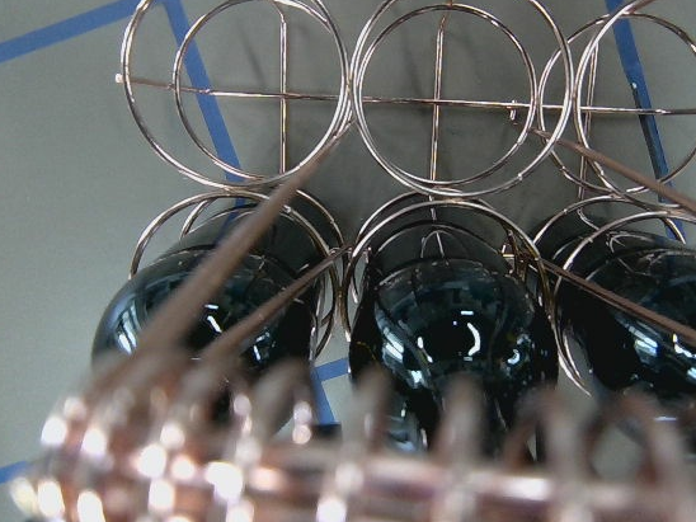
To drag a selection box from the center of the bottles at column 448, row 328 to the center of the handle at column 367, row 480 in top-origin pixel coordinates, would the y displacement be positive or negative? Answer: positive
A list sorted from nearest to farthest from the camera puts the handle at column 367, row 480 before the bottles at column 448, row 328. Is that order correct or wrong? Answer: correct
